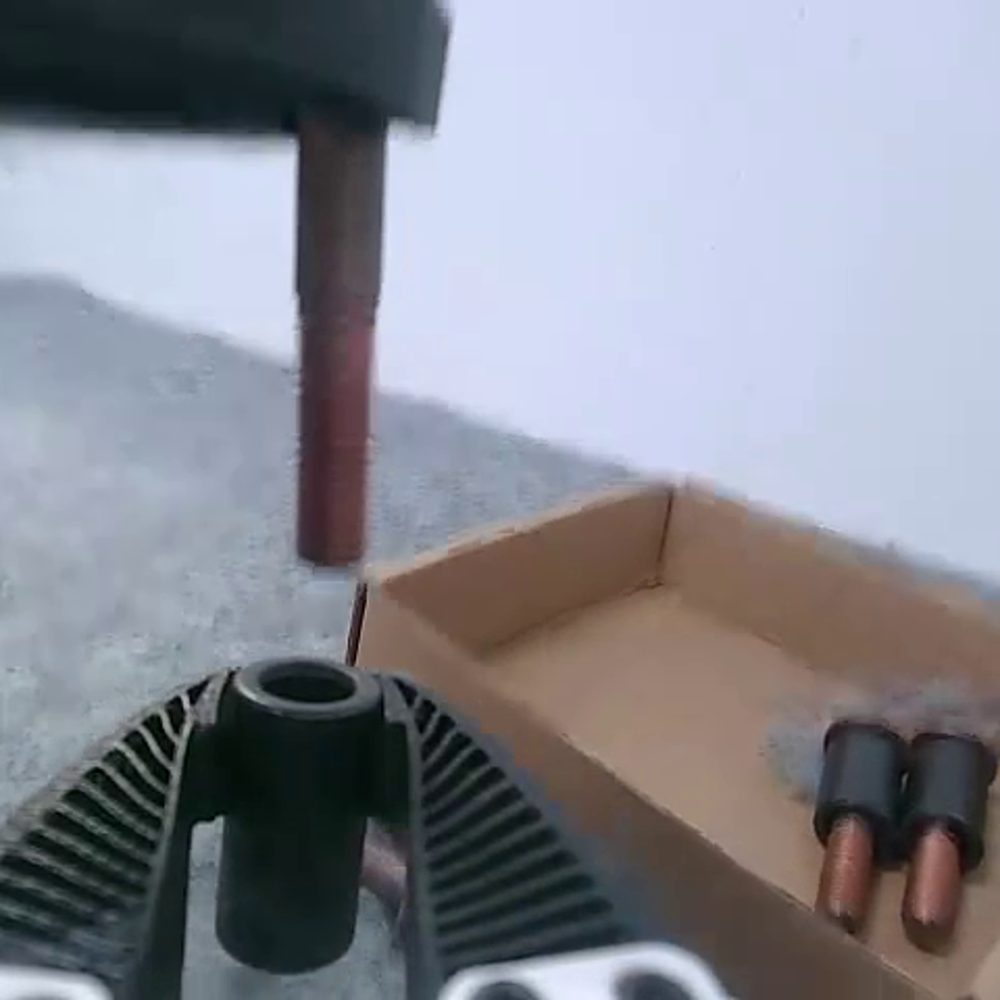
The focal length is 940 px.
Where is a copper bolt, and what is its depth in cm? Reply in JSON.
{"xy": [340, 155], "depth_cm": 9.1}
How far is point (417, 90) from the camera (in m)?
0.090
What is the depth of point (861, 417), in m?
0.393
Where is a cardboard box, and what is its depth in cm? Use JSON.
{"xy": [628, 636], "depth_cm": 31.7}
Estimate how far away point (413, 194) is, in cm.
49.0
